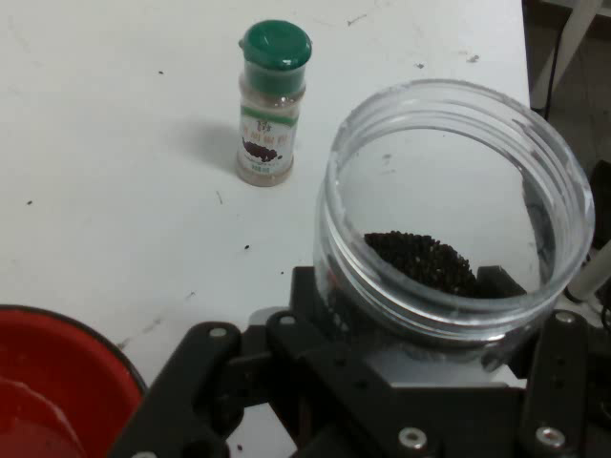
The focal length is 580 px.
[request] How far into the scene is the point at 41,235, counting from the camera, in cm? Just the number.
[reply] 34.5
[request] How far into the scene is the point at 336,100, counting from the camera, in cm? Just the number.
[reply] 43.2
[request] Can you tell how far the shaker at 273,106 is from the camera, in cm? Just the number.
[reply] 32.1
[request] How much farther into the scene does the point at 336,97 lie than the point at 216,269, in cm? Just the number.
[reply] 9.0
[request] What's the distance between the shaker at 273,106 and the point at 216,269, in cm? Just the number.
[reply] 10.2
